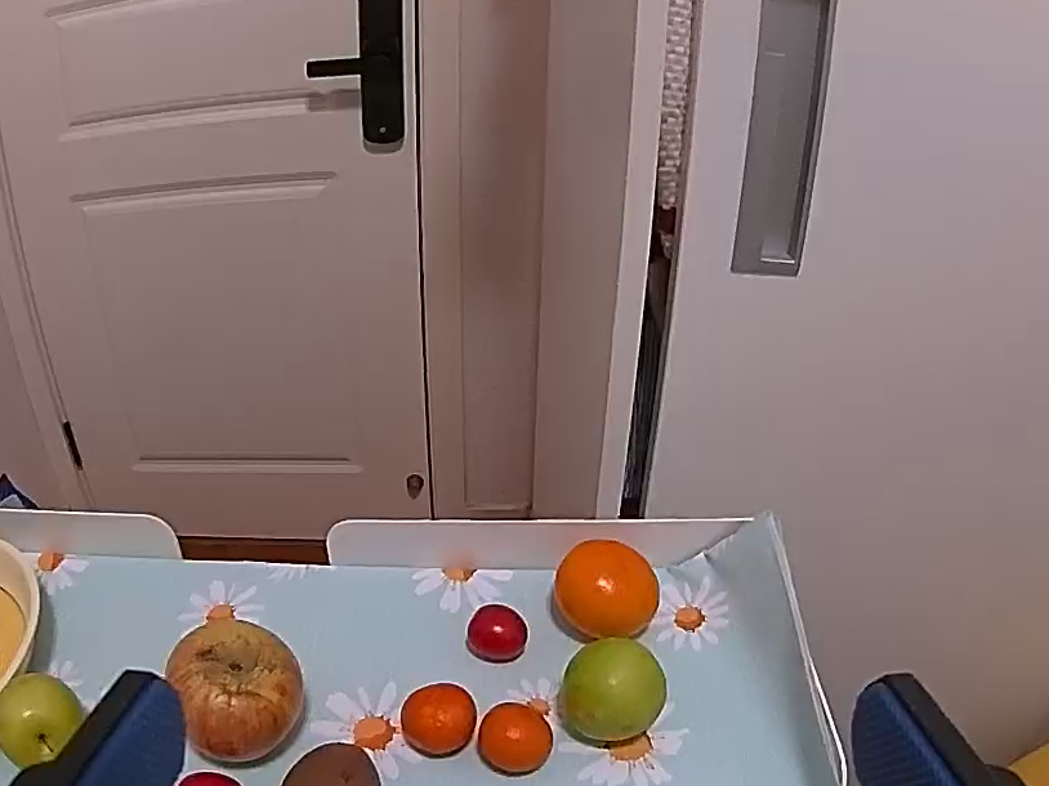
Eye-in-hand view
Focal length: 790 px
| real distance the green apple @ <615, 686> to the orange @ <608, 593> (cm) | 6.9 |
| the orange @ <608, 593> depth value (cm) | 42.9 |
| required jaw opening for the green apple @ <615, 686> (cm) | 5.1 |
